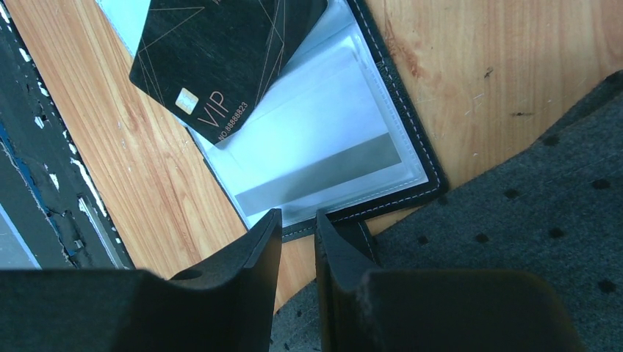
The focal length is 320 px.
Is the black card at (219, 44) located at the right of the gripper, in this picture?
no

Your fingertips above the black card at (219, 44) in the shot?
No.

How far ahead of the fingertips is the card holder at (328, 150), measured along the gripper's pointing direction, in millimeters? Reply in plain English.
In the gripper's forward direction, the gap from the tips to the card holder at (328, 150) measures 12 mm.

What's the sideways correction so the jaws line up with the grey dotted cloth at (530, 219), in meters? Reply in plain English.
I need to move sideways to line up with the grey dotted cloth at (530, 219), and the move is 0.084 m to the right.

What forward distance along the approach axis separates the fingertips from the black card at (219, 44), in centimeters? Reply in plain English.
The axial distance from the jaws to the black card at (219, 44) is 3.5 cm.

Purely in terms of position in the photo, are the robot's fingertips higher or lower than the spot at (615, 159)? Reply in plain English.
In the photo, the robot's fingertips appear lower than the spot at (615, 159).

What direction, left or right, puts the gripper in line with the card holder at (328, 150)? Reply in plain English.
Horizontally, the card holder at (328, 150) is offset from the gripper to the right.

